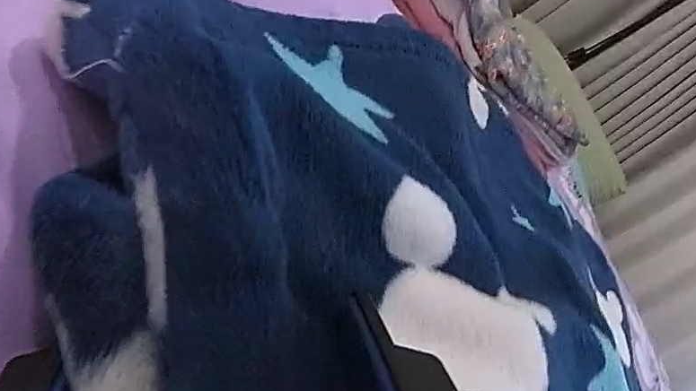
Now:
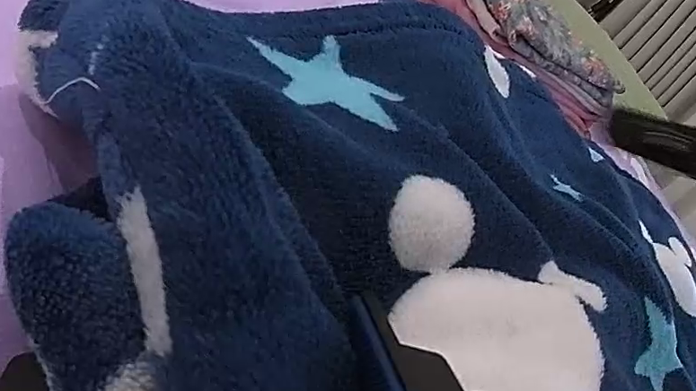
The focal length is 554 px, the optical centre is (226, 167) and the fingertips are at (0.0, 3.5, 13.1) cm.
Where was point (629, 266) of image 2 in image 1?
[579, 299]
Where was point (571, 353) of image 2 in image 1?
[523, 369]
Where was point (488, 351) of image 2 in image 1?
[459, 357]
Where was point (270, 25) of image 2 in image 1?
[284, 26]
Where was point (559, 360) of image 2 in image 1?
[513, 373]
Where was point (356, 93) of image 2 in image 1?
[353, 104]
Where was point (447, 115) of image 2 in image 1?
[430, 138]
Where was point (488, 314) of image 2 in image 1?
[461, 323]
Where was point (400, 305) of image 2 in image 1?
[383, 305]
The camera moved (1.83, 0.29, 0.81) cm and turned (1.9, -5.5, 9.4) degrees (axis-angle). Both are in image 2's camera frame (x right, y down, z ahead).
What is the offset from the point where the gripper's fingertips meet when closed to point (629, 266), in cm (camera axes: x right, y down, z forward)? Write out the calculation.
Same point in image 1: (579, 299)
Lens distortion: too large to triangulate
Depth ≈ 17.9 cm
Right of the camera ≈ 16.4 cm
Down from the camera ≈ 4.1 cm
Offset = (right, down, depth) - fingertips = (16.4, 4.1, 17.9) - (0.0, 3.5, 13.1) = (16.4, 0.6, 4.8) cm
Between the fingers? no
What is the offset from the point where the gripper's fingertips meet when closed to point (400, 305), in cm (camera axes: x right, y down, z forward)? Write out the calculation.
Same point in image 1: (383, 305)
Lens distortion: small
Corrected for the turn = (383, 305) rotated by (-1.9, 5.5, -9.4) degrees = (467, 297)
Parallax in x = 467 - 400 = 67 px
Pixels from centre = 467 - 226 = 241 px
Depth = (focal length * move right - pixels from centre * move ahead) / parallax = (554 * 1.83 - 241 * 0.81) / 67 = (1013.82 - 195.21) / 67 = 818.61 / 67 = 12.2 cm
Right of the camera ≈ 4.1 cm
Down from the camera ≈ 3.2 cm
Offset = (right, down, depth) - fingertips = (4.1, 3.2, 12.2) - (0.0, 3.5, 13.1) = (4.1, -0.3, -0.9) cm
Between the fingers? maybe
